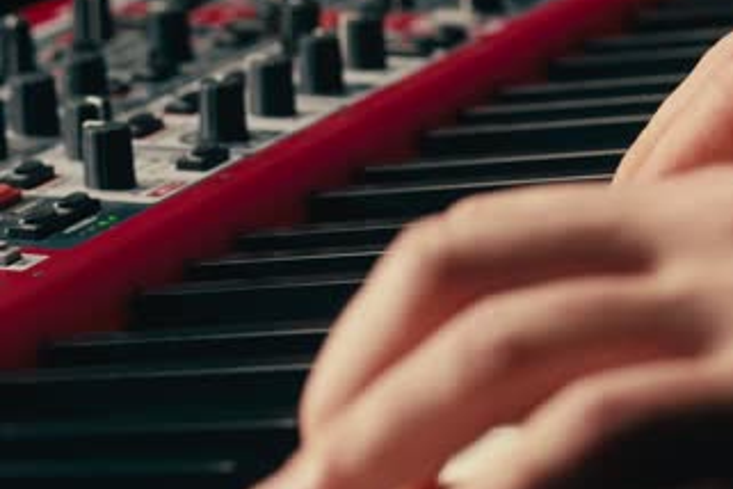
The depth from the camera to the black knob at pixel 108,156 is 63.5 centimetres.
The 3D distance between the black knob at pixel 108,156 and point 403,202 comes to 6.7 centimetres.
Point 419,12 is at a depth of 83.5 centimetres.
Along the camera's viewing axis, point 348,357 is 45.5 centimetres out.
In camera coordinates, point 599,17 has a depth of 83.7 centimetres.
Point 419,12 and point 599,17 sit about 5.2 centimetres from each other.
